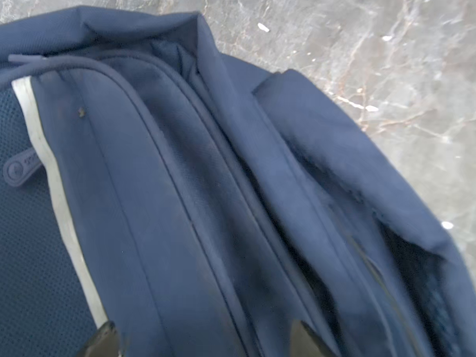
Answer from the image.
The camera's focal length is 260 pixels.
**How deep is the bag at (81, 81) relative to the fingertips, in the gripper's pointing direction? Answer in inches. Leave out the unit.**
3.1

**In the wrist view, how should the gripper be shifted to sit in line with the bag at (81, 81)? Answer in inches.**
2.4 to the left, 2.8 up

